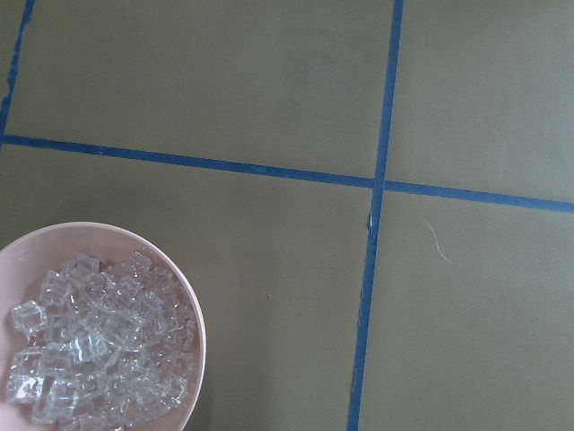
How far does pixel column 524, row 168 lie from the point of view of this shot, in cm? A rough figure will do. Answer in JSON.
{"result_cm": 42}
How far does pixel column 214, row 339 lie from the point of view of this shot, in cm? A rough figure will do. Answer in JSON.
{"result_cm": 41}
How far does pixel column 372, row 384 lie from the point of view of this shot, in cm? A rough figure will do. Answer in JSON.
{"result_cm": 40}
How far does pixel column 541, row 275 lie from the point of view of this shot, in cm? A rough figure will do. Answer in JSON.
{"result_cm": 41}
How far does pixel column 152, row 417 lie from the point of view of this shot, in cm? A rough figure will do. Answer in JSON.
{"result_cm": 36}
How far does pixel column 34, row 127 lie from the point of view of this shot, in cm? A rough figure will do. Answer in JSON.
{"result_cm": 44}
